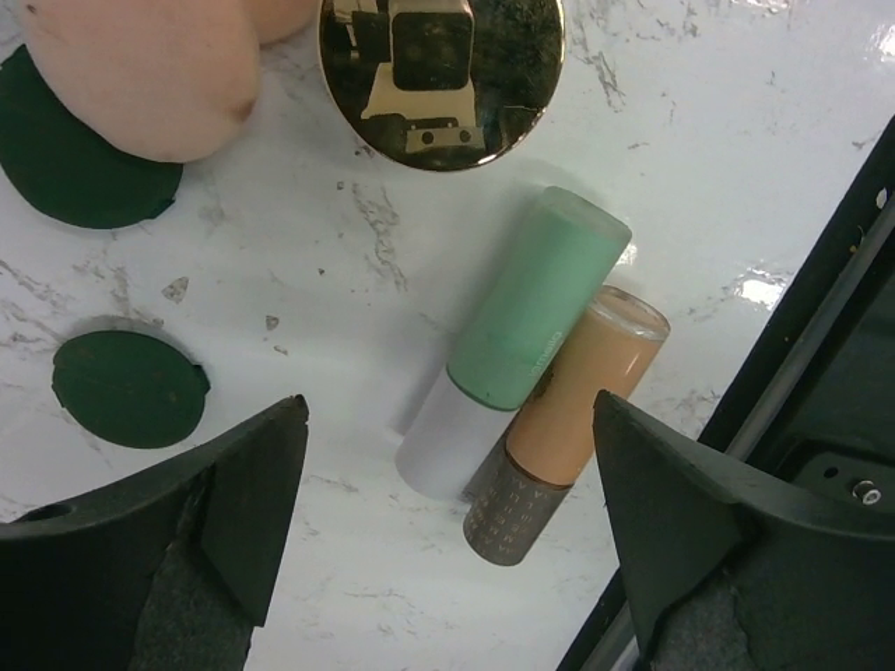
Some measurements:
Assuming the gold-rimmed round jar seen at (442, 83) stays put, should the mint-green tube be carried down or up in the picture to reach it? Answer: up
Determine whether the mint-green tube must be displaced right or left in the image frame to align with the gripper. Answer: left
